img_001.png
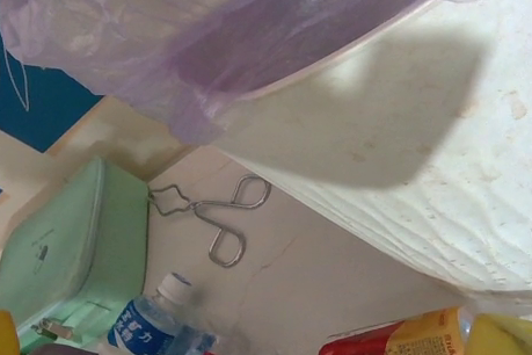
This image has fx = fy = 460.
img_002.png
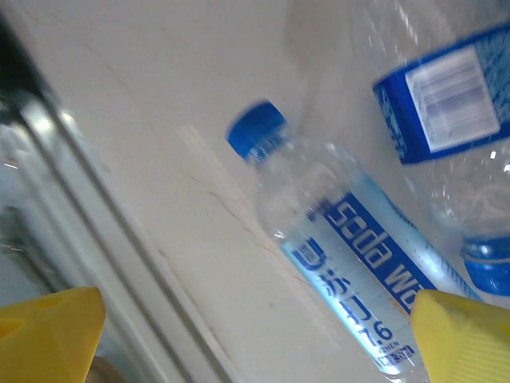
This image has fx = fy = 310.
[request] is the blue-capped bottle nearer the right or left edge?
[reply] right
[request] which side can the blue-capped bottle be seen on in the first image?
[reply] left
